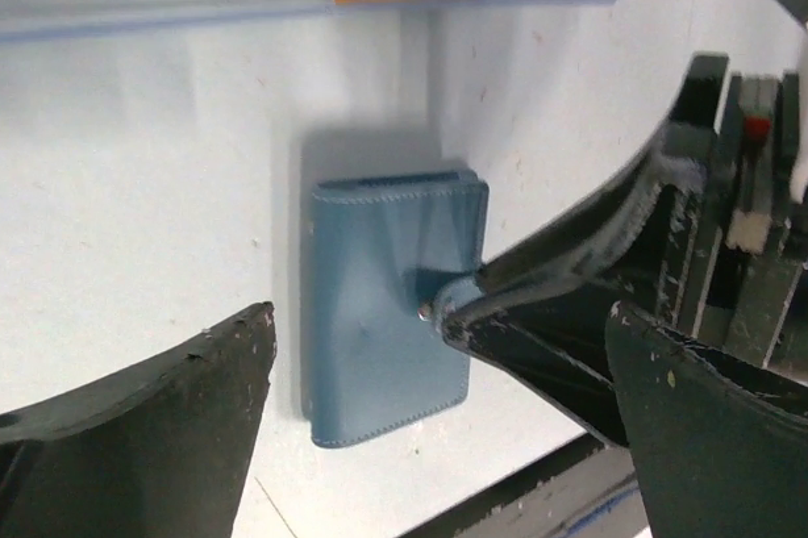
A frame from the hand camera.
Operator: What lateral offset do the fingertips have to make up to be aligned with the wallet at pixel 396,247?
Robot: Close to 16 millimetres to the left.
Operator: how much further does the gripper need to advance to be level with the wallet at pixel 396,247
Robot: About 55 millimetres.
